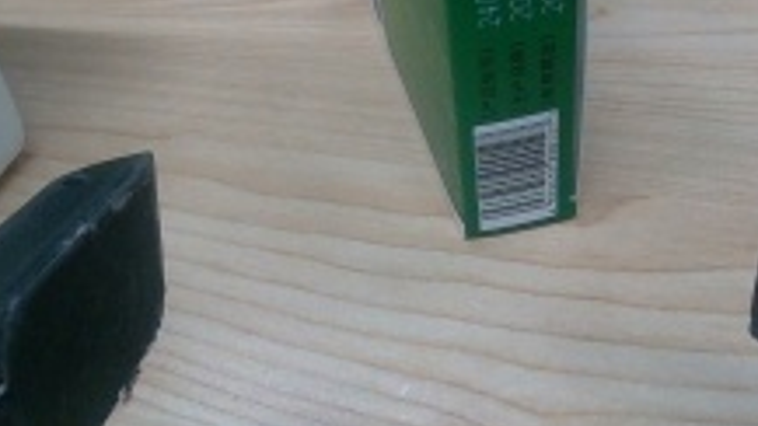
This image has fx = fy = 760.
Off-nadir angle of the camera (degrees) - 48°
